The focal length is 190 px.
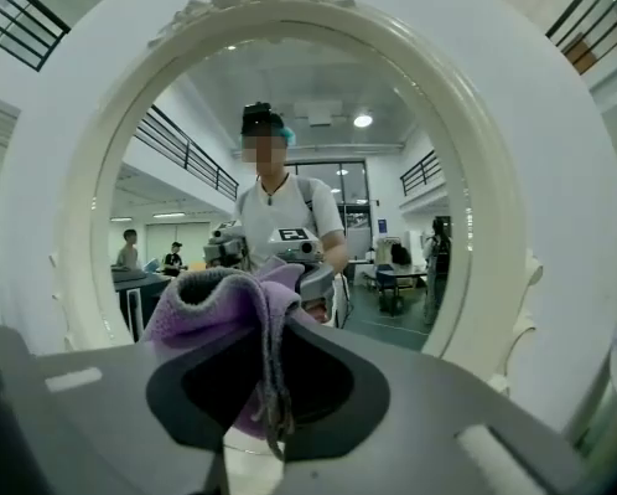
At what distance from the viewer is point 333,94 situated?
159.00 inches

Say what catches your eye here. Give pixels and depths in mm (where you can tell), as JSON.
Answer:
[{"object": "cloth", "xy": [216, 298], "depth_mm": 80}, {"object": "mirror", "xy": [496, 228]}]

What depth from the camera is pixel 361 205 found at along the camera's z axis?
6.426 metres

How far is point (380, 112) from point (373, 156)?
1753 mm

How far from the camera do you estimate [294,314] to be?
9.9cm

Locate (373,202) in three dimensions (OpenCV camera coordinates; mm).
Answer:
(2264, -1498, 6322)

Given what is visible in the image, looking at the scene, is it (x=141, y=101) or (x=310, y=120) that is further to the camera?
(x=310, y=120)

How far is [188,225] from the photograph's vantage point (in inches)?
191.52

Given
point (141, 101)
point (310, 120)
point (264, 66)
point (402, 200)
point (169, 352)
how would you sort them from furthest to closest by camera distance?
point (402, 200) → point (310, 120) → point (264, 66) → point (141, 101) → point (169, 352)

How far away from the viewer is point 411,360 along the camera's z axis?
2.56 inches

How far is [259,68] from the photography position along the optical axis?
2994 mm

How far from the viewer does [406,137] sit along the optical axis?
18.286 ft

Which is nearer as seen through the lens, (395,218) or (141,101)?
(141,101)

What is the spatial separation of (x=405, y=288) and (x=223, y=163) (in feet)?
20.822

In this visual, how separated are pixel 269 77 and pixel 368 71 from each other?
7.741 feet

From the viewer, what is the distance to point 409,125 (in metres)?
5.090

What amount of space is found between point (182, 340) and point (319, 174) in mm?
6854

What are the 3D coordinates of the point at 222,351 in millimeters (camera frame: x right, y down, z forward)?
(-34, 44, 68)
